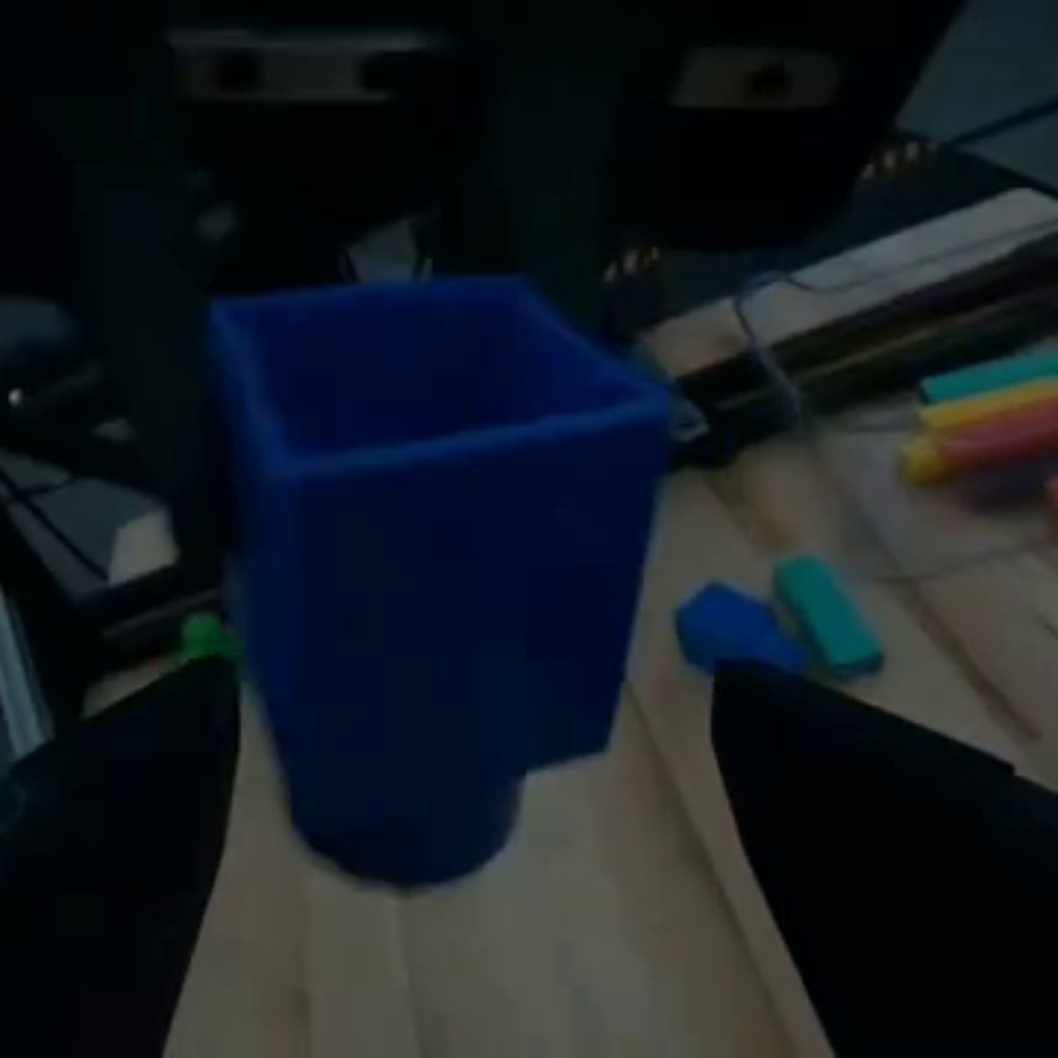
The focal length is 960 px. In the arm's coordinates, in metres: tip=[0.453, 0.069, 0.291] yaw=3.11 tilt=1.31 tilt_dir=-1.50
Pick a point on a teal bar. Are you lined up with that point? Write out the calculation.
Teal bar: pixel (812, 598)
Going straight down, the gripper lands: below the image
Gap right in the image ≈ 0.099 m
Gap up in the image ≈ 0.285 m
Image right, in the arm's axes = (cos(yaw), sin(yaw)) = (cos(3.11), sin(3.11)) = (-1.000, 0.032)
Image up, in the arm's axes = (-sin(yaw), cos(yaw)) = (-0.032, -1.000)
Move = gap right × image right + gap up × image up = 0.099 × (-1.000, 0.032) + 0.285 × (-0.032, -1.000) = (-0.108, -0.282) m
Goal = tip + move = (0.453, 0.069) + (-0.108, -0.282) = (0.345, -0.213) m
Length of the move = √((-0.108)² + (-0.282)²) = 0.302 m
Lined up (within 0.02 m)? 0.302 ≥ 0.02, so no
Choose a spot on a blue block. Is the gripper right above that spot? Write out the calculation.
Blue block: pixel (727, 627)
Going straight down, the gripper lands: below the image
Gap right in the image ≈ 0.055 m
Gap up in the image ≈ 0.268 m
Image right, in the arm's axes = (cos(yaw), sin(yaw)) = (cos(3.11), sin(3.11)) = (-1.000, 0.032)
Image up, in the arm's axes = (-sin(yaw), cos(yaw)) = (-0.032, -1.000)
Move = gap right × image right + gap up × image up = 0.055 × (-1.000, 0.032) + 0.268 × (-0.032, -1.000) = (-0.064, -0.266) m
Goal = tip + move = (0.453, 0.069) + (-0.064, -0.266) = (0.389, -0.197) m
Length of the move = √((-0.064)² + (-0.266)²) = 0.274 m
Lined up (within 0.02 m)? 0.274 ≥ 0.02, so no
